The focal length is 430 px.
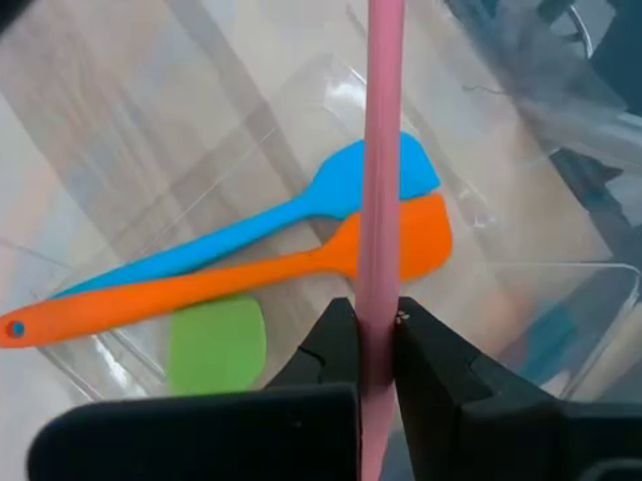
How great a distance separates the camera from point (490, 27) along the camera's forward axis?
0.261m

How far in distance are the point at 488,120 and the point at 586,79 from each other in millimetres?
80

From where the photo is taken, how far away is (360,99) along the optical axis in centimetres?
24.2

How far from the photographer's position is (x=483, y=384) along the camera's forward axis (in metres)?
0.062

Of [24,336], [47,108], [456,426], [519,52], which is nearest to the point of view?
[456,426]

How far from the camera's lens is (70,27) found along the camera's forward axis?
0.226 meters

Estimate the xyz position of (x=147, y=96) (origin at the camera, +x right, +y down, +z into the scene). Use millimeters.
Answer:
(-88, -73, 226)

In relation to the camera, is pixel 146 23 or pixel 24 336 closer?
pixel 24 336

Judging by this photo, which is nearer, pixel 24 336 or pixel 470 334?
pixel 24 336

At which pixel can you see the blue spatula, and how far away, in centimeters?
[335, 185], 22.4 centimeters

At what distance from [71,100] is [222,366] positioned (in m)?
0.150

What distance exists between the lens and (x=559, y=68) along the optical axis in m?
0.265

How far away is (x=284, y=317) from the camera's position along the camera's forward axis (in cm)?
21.8

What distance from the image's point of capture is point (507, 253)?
242 mm

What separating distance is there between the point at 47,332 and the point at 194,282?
0.062 metres

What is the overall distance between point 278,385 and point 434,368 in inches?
0.97

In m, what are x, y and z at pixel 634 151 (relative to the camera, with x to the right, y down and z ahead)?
(0.203, -0.058, 0.266)

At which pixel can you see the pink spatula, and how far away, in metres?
(385,162), 0.095 metres

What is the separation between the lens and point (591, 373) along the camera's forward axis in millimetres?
239
